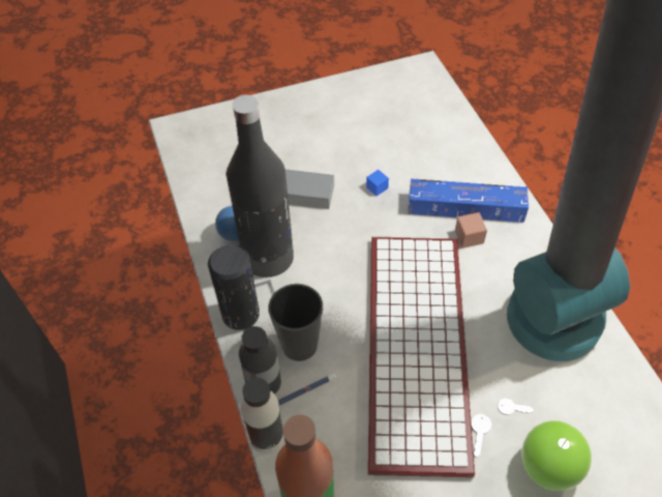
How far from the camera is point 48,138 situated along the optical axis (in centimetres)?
218.7

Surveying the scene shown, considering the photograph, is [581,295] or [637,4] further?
[581,295]

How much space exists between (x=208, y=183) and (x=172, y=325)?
729mm

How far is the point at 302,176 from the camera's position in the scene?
1129 mm

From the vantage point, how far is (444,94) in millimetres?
1276

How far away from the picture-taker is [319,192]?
1.110 m

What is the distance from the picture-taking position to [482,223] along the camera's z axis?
1.058 meters

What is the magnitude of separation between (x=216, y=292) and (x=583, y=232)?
460 mm

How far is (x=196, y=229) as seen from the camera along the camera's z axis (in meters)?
1.105

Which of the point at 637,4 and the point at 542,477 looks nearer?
the point at 637,4

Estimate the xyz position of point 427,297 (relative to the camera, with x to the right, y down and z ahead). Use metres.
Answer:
(0.136, 0.069, 1.004)

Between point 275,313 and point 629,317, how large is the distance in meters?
1.193

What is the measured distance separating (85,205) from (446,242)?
1296 mm

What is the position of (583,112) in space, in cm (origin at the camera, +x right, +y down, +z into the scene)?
(25.6, -13.8, 71.5)

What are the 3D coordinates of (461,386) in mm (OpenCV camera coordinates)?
(170, 179, 923)

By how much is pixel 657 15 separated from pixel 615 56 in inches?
2.12

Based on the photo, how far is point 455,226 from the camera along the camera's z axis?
1083 millimetres

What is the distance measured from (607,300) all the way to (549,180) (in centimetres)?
123.3

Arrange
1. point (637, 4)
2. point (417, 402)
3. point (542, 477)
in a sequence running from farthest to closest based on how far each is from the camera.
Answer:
point (417, 402) > point (542, 477) > point (637, 4)

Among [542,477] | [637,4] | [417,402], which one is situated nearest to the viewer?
[637,4]

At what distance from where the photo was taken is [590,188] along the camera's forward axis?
75.4 cm

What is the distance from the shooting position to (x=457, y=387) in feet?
3.027
